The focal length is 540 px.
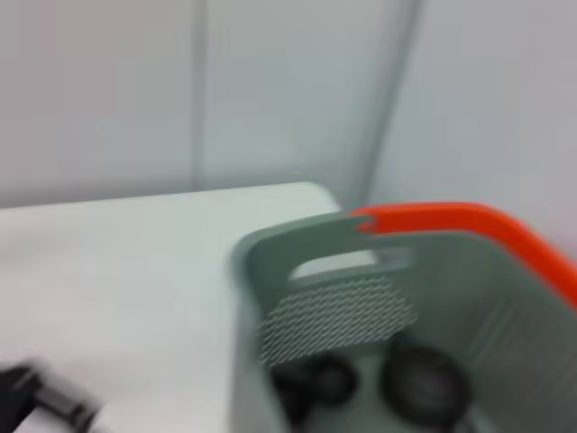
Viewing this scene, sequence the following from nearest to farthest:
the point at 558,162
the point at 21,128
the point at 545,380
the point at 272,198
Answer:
the point at 545,380
the point at 558,162
the point at 21,128
the point at 272,198

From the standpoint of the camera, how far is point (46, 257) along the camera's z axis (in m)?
0.583

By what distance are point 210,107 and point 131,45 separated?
0.122m

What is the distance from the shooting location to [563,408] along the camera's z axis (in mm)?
436

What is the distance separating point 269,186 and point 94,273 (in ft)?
0.887

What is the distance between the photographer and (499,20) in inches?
21.29

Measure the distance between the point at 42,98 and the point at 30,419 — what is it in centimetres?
32.7

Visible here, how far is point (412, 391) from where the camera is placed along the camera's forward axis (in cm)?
48.2

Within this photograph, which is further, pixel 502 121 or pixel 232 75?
pixel 232 75

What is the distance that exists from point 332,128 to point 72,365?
17.58 inches

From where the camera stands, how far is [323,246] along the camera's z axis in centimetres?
42.1

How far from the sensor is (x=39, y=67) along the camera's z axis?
0.562m

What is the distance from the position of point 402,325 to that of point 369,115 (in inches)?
13.47

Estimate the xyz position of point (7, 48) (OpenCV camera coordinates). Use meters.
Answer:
(-0.279, -0.166, 0.537)

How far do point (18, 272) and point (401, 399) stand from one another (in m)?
0.397

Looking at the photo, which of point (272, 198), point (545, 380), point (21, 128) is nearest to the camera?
point (545, 380)

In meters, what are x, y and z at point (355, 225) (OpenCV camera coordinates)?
(0.048, 0.005, 0.423)

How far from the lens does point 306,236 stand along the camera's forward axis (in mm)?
403

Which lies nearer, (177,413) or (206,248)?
(177,413)

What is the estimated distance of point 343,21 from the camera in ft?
2.131

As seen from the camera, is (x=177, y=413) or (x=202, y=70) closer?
(x=177, y=413)

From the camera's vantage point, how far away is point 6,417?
34.8cm

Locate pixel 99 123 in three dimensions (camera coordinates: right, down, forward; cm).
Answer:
(-22.3, -10.9, 63.1)
